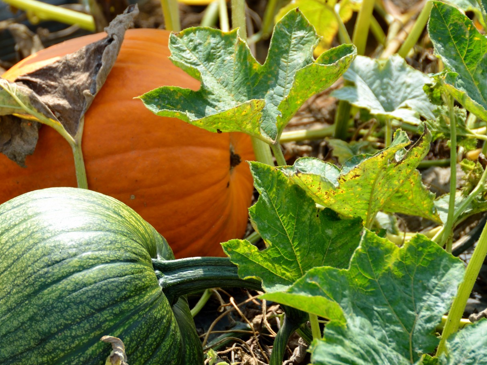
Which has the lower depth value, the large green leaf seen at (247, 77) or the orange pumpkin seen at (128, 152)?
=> the large green leaf
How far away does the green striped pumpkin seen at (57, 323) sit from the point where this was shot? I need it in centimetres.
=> ~82.9 centimetres
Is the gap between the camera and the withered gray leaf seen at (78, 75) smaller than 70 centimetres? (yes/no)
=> no
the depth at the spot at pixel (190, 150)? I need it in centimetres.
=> ~107.1 centimetres
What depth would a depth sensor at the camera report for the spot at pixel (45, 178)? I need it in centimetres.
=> ~108.6 centimetres
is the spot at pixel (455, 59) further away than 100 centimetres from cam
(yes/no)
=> no
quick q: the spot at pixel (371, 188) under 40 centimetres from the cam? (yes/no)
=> no
